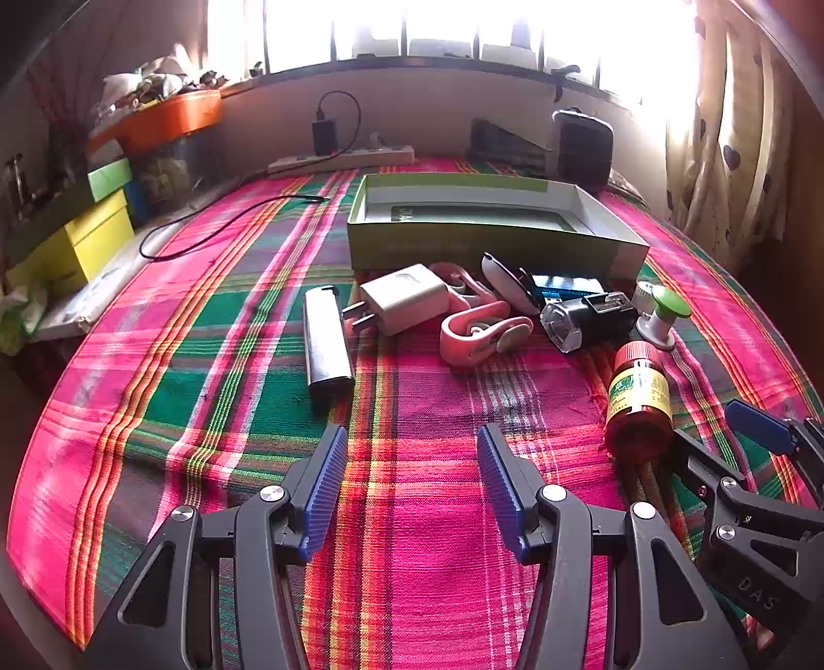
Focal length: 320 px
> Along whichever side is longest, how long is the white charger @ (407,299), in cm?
around 5.2 centimetres
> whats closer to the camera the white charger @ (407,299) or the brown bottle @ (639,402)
The brown bottle.
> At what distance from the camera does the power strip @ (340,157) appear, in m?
Estimated at 0.460 metres.
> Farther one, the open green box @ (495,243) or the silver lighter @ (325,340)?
The open green box lies farther out.
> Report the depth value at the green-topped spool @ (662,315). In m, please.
Its depth is about 0.159 metres.
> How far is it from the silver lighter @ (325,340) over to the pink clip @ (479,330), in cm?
Roughly 7.7 centimetres.
